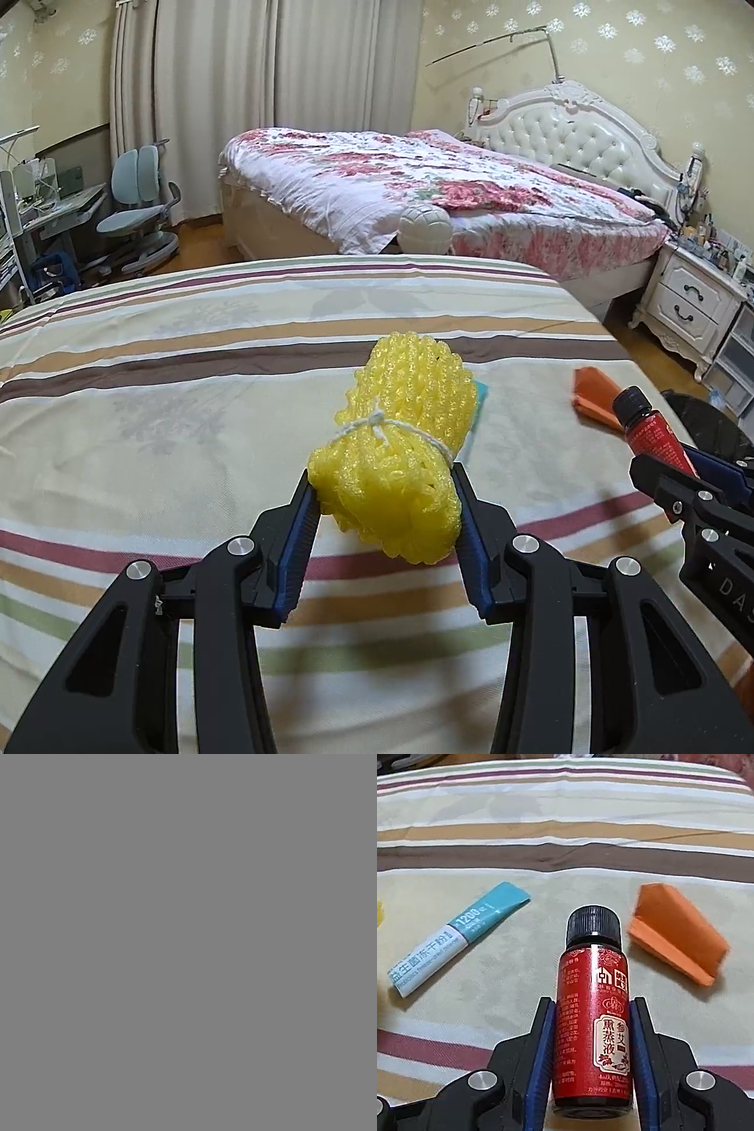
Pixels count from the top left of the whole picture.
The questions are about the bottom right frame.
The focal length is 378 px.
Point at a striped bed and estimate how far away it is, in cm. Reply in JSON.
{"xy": [531, 816], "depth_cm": 28.8}
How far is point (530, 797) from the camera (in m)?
0.312
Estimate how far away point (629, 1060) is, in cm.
10.1
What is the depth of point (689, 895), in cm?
22.1
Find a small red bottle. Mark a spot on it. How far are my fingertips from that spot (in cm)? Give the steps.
Where the fingertips would meet: at (596, 1021), depth: about 12.9 cm
Small red bottle: at (592, 1011), depth: about 10.6 cm
Forward = object depth - fingertip depth = 10.6 - 12.9 = -2.3 cm
Right of the fingertips: about -0.1 cm
Down from the fingertips: about -1.0 cm
Total distance = sqrt(forward^2 + right^2 + down^2) = sqrt((-2.3)^2 + (-0.1)^2 + (-1.0)^2) = 2.5 cm
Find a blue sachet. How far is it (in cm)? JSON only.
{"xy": [458, 944], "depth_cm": 18.7}
